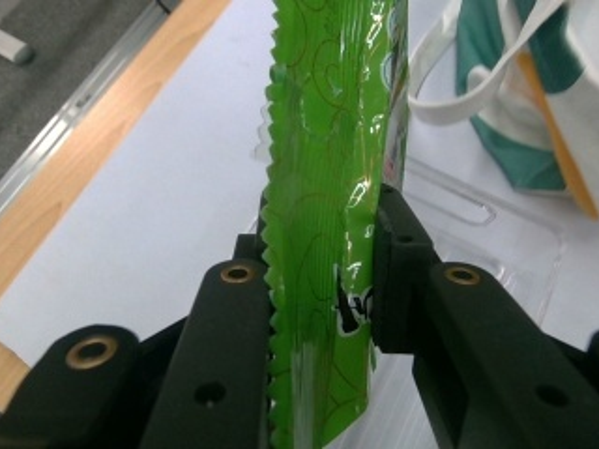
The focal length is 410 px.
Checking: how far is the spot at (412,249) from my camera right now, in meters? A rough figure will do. Somewhere near 0.08 m.
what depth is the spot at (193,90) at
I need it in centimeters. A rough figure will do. Around 36 cm.
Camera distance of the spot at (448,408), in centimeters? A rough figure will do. 7 cm.
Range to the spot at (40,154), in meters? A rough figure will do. 1.12 m or so.
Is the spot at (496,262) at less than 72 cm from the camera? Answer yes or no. Yes.
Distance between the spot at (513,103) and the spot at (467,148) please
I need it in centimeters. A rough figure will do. Best guess: 4 cm.
